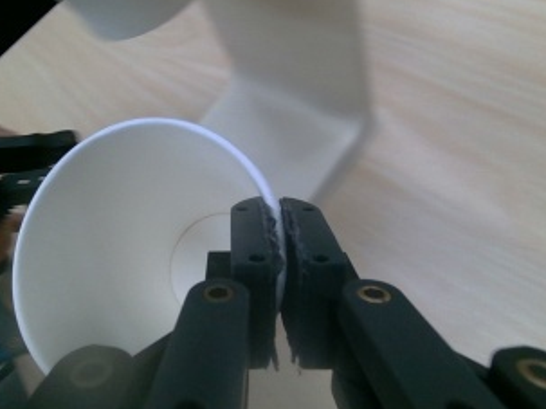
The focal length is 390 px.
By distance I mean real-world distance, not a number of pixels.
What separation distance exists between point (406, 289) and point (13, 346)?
0.584 feet

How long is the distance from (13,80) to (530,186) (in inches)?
18.00

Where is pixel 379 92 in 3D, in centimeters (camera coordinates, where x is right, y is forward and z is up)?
(6.4, 24.4, 6.8)

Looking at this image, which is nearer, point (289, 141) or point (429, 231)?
point (429, 231)

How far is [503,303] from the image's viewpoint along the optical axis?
0.574 feet

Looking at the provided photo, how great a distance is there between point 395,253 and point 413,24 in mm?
157

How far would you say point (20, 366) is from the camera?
0.23 metres

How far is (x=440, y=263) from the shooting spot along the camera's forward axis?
190 millimetres

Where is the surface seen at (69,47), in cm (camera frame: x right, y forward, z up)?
(-20.8, 38.3, 16.1)

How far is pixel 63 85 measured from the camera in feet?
1.16

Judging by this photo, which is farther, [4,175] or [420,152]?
[420,152]

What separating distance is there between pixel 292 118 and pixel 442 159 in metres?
0.09

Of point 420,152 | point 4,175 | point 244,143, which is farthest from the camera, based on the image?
point 244,143

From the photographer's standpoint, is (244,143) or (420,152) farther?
(244,143)

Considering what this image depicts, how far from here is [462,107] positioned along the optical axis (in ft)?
0.73

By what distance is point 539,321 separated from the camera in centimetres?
16.9

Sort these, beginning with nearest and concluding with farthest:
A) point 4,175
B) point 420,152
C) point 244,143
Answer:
point 4,175, point 420,152, point 244,143

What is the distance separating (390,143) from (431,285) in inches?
3.23

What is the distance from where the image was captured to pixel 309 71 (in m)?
0.21

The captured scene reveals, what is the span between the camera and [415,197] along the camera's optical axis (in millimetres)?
207

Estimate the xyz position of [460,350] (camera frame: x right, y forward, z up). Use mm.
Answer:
(78, 171, -62)

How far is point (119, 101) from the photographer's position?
0.32 m
